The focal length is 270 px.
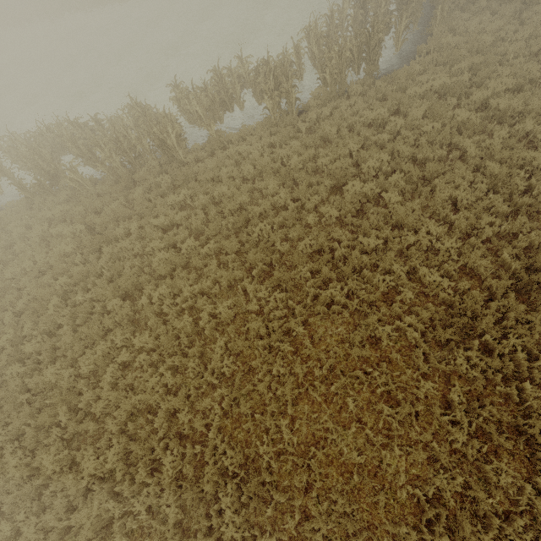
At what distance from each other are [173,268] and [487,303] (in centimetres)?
899

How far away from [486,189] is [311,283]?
18.6 feet

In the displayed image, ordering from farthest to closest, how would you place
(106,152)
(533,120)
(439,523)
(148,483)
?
(106,152), (533,120), (148,483), (439,523)

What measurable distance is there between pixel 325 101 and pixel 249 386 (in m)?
11.3

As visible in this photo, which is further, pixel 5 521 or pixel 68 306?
pixel 68 306

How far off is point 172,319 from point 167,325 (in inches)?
11.1

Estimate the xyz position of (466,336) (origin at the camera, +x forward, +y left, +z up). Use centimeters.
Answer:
(630, -456, -153)

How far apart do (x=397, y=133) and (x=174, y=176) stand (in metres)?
8.77

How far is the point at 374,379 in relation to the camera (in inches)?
247

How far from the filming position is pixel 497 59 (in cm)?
1036

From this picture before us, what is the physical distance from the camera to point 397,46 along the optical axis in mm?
12406

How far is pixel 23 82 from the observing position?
24.0 m

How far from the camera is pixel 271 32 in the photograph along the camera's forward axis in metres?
17.5

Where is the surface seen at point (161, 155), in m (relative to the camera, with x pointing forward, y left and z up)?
(11.83, 4.75, 5.05)

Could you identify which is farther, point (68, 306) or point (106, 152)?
point (106, 152)

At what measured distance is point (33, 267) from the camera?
10.6 meters

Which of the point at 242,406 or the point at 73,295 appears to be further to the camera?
the point at 73,295

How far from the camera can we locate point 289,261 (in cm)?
834

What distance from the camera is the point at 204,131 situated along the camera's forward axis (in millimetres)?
13148

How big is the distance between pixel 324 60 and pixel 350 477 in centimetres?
1607

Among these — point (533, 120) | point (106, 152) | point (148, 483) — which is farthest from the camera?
point (106, 152)

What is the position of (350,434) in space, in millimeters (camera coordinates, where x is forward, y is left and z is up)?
(5887, -1738, -3560)

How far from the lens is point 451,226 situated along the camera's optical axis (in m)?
7.71
